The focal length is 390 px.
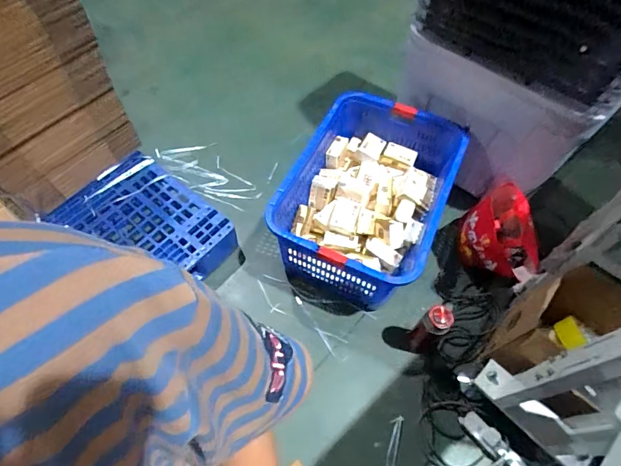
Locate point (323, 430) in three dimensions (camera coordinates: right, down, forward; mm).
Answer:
(39, 639, 1261)

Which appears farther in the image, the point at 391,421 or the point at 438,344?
the point at 438,344

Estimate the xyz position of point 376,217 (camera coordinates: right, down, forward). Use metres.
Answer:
(0.237, -0.057, 1.413)

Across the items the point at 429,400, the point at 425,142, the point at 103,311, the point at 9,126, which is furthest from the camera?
the point at 425,142

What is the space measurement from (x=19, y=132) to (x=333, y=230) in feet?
3.389

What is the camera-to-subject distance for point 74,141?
49.77 inches

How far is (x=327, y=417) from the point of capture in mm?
1279

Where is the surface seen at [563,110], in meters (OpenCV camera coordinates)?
(0.746, -0.361, 1.163)

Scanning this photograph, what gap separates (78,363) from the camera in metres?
0.154

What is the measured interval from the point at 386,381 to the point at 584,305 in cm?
61.7

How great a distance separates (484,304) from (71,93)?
152.5cm

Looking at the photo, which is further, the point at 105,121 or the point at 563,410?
the point at 105,121

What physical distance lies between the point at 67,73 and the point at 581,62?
4.768 feet

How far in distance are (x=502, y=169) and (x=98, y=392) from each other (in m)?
1.502

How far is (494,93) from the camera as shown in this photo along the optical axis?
1297mm

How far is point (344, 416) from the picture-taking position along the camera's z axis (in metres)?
1.270

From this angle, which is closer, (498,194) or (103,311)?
(103,311)

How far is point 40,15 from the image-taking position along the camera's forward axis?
919 mm

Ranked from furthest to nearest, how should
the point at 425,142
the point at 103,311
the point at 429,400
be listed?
the point at 425,142 → the point at 429,400 → the point at 103,311

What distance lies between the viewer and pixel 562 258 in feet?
3.584

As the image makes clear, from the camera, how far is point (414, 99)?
1557 millimetres

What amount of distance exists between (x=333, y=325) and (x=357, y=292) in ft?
0.548

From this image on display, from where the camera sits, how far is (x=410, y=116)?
4.794 feet
